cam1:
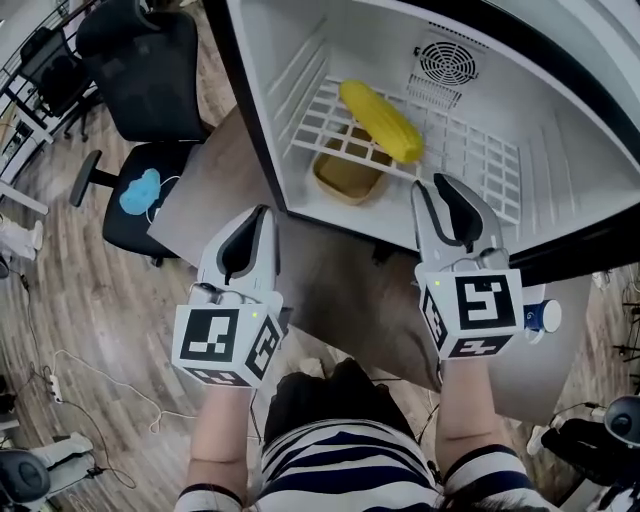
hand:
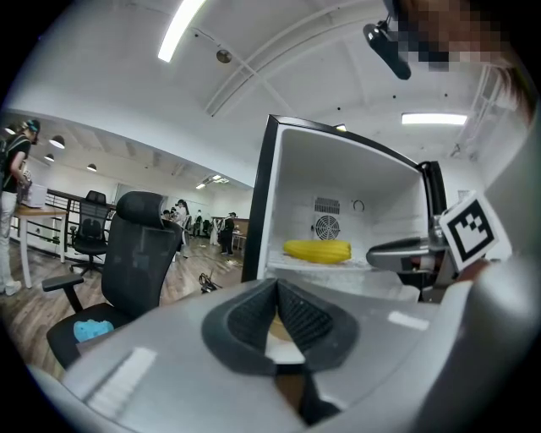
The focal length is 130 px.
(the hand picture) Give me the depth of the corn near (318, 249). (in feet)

0.8 ft

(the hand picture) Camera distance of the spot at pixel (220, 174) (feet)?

9.2 ft

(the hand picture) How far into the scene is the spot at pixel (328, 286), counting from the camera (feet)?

1.2 ft

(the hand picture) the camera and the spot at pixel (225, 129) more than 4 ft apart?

yes

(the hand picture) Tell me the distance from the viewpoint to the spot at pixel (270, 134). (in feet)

0.6 ft

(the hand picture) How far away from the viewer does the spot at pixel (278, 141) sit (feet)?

0.6 ft

